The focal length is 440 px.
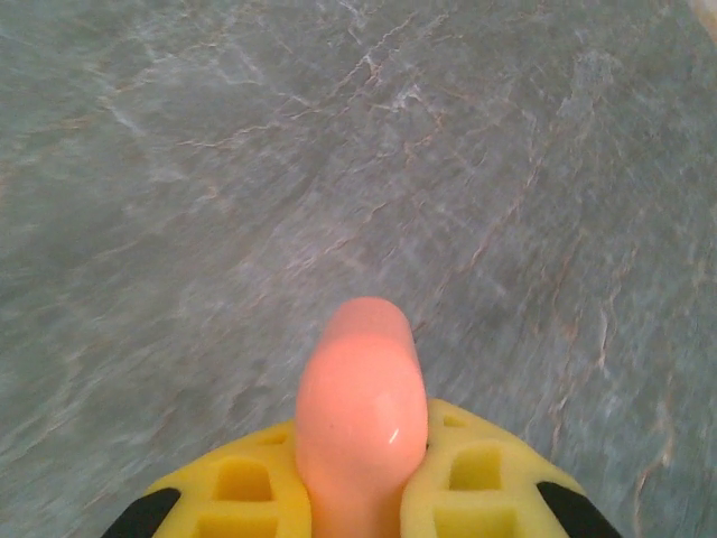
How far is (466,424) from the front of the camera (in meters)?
0.08

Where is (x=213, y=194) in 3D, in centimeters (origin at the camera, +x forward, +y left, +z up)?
(19.9, 6.3, 3.4)

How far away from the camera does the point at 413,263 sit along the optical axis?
0.742ft

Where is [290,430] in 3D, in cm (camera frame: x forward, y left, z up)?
(8.0, 1.1, -2.9)

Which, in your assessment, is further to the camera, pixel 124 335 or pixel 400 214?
pixel 400 214

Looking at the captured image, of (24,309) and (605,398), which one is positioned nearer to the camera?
(24,309)

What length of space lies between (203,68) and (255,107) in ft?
0.10

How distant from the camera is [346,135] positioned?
23.3 centimetres

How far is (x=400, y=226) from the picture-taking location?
0.23 meters

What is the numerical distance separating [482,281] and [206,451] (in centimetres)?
15.7

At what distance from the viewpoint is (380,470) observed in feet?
0.20

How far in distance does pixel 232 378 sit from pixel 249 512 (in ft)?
0.42

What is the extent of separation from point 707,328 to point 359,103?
27.5 centimetres

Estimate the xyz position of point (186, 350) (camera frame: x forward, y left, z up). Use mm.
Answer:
(177, 67, -32)

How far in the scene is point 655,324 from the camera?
27.8cm

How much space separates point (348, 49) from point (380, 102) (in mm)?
36

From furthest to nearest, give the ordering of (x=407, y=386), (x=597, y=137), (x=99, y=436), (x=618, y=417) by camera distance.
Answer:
(x=597, y=137) > (x=618, y=417) > (x=99, y=436) > (x=407, y=386)

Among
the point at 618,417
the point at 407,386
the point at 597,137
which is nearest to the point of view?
the point at 407,386

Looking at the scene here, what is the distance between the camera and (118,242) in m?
0.18

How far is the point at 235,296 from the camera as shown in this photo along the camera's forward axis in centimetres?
19.0

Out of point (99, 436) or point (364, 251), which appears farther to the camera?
point (364, 251)

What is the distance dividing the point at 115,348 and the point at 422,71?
223 mm

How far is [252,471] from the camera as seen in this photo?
70 millimetres
